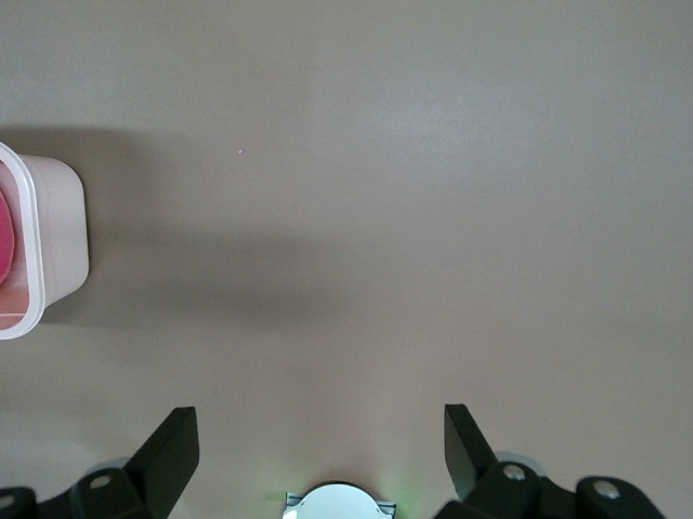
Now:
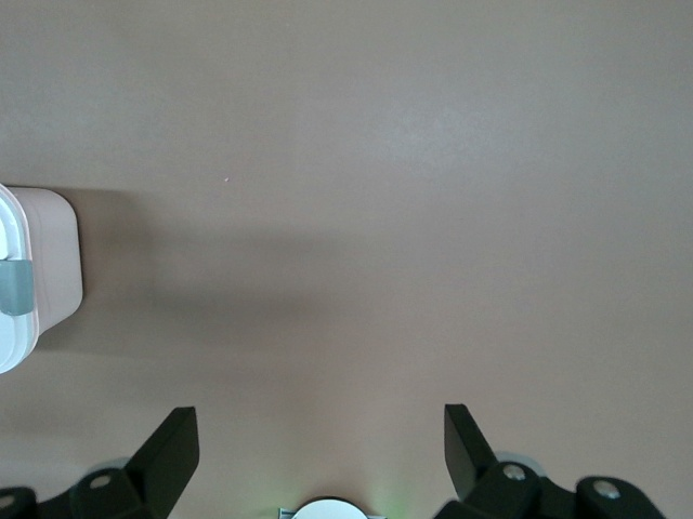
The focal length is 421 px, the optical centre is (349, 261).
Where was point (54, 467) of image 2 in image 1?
[56, 447]
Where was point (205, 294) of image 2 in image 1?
[215, 272]
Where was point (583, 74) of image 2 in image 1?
[613, 49]
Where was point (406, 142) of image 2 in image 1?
[427, 117]
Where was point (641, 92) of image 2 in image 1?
[673, 69]
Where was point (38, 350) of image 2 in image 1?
[42, 323]
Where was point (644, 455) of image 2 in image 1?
[659, 445]
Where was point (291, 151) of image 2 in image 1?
[308, 124]
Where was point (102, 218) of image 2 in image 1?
[109, 191]
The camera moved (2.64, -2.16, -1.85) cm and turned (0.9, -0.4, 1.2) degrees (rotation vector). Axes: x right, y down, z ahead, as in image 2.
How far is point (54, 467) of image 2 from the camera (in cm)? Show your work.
In image 1: (56, 447)
Lens distortion: small
Corrected for the turn = (56, 447) rotated by (-0.9, 0.4, -1.2) degrees = (62, 460)
Parallax in x = 62 - 54 = 8 px, too small to triangulate
Depth by eye ≈ 70.8 cm
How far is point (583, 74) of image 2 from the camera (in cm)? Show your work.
In image 1: (613, 49)
Lens distortion: small
Corrected for the turn = (613, 49) rotated by (-0.9, 0.4, -1.2) degrees = (611, 51)
Parallax in x = 611 - 583 = 28 px
Pixels from centre = 611 - 349 = 262 px
Depth = (focal length * move right - pixels from centre * move ahead) / parallax = (421 * 2.64 - 262 * (-1.85)) / 28 = (1111.44 - (-484.7)) / 28 = 1596.14 / 28 = 57.0 cm
